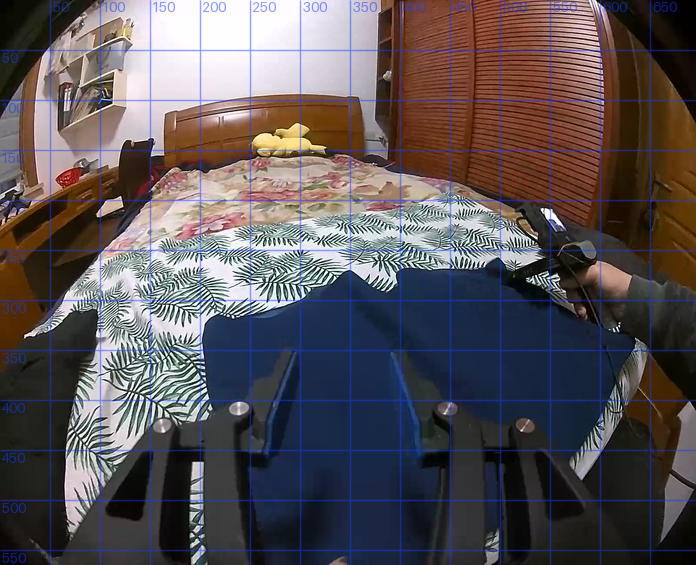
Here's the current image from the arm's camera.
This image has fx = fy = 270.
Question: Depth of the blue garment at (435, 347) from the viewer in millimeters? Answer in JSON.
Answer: {"result_mm": 291}

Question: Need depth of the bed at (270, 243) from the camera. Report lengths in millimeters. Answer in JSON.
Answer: {"result_mm": 566}

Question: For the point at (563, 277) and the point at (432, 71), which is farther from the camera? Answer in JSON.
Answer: {"result": "point at (432, 71)"}

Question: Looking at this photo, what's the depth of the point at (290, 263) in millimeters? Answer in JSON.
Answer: {"result_mm": 496}

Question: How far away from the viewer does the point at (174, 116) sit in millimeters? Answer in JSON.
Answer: {"result_mm": 1297}

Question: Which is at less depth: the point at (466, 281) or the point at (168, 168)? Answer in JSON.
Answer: {"result": "point at (466, 281)"}

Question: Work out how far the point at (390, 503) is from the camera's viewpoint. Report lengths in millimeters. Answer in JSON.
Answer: {"result_mm": 146}

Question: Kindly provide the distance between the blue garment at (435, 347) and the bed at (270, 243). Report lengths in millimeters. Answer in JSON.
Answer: {"result_mm": 419}

